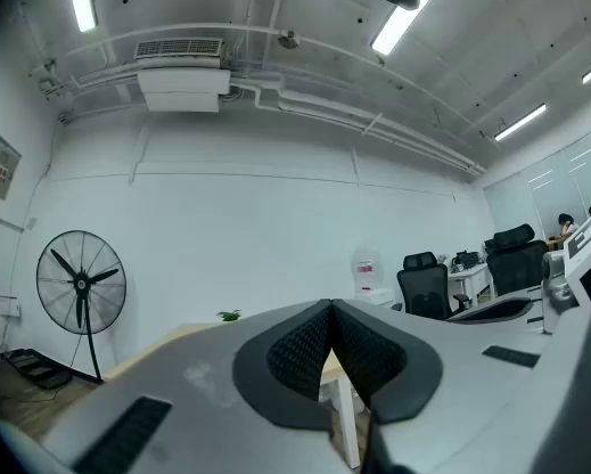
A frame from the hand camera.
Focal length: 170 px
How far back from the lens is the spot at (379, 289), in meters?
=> 1.481
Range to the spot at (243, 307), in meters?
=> 1.421
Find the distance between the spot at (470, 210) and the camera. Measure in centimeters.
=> 269.6
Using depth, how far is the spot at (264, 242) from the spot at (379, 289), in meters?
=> 1.161
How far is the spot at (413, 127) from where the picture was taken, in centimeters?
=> 222.7
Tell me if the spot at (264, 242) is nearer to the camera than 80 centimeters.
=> no
